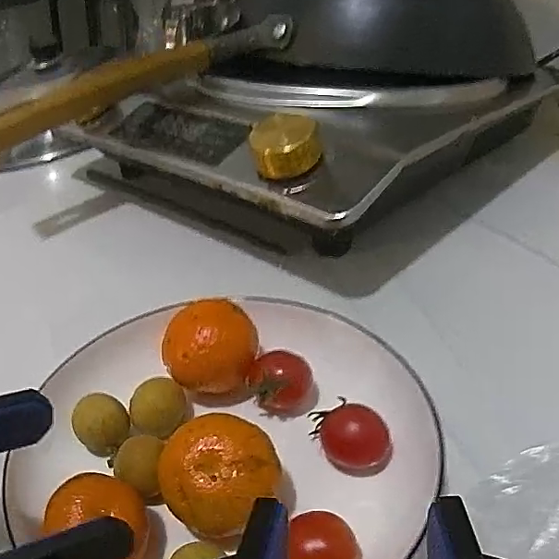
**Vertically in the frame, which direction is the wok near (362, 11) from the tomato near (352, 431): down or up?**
Up.

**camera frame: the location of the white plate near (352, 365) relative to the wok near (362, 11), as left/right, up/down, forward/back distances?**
Left: 7 mm, then down: 273 mm, then back: 120 mm.

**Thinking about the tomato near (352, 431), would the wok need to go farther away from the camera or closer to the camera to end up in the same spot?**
Closer.

